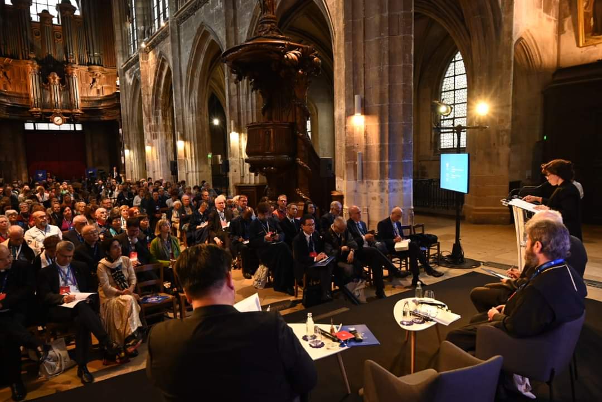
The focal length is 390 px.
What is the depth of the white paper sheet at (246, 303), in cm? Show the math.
Opposite edges: (233, 305), (261, 305)
Real span ≈ 19.7 cm
Span in the image = 261 − 233 = 28 px
Depth = focal length × real span ÷ span in the image = 390 × 19.7 ÷ 28 = 274.4 cm
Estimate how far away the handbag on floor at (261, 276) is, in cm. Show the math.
Opposite edges: (266, 266), (255, 288)
Real span ≈ 36.4 cm
Span in the image = √((266 − 255)² + (288 − 266)²) = 25 px
Depth = focal length × real span ÷ span in the image = 390 × 36.4 ÷ 25 = 567.8 cm
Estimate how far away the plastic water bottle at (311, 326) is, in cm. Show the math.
Opposite edges: (308, 312), (311, 339)
Real span ≈ 20.7 cm
Span in the image = √((311 − 308)² + (339 − 312)²) = 27 px
Depth = focal length × real span ÷ span in the image = 390 × 20.7 ÷ 27 = 299.0 cm
